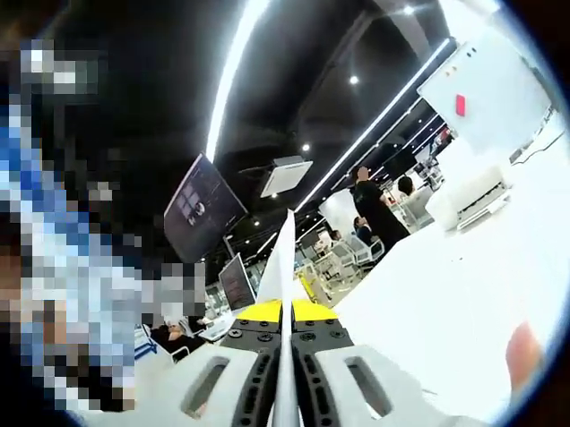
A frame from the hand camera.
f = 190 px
[INFO] 3D dist the person near column 373, row 213 to the point at column 410, row 196 (m): 0.54
[INFO] measured distance the point at column 404, row 314 to the point at column 178, row 126 (m): 2.53
[INFO] the person near column 373, row 213 camera depth (m): 2.12
[INFO] farther from lens, the point at column 404, row 314 or the point at column 325, row 337: point at column 404, row 314
[INFO] proximity winner the point at column 421, row 106 vs the point at column 178, row 126: point at column 178, row 126
